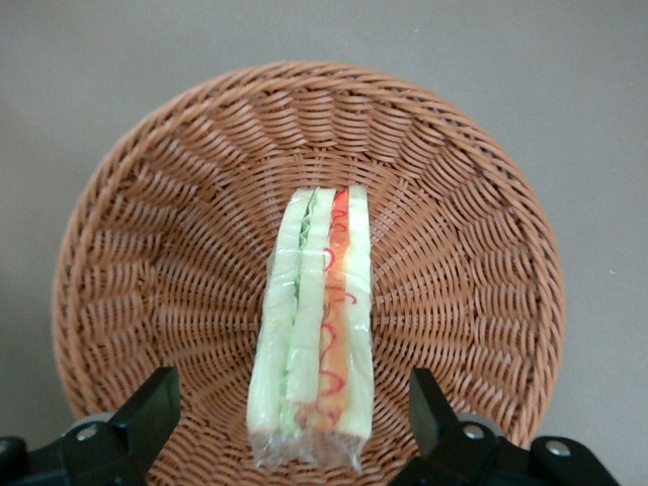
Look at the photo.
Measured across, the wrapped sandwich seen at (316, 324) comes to 5.0 cm.
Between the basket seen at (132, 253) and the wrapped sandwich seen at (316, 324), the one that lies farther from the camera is the basket.
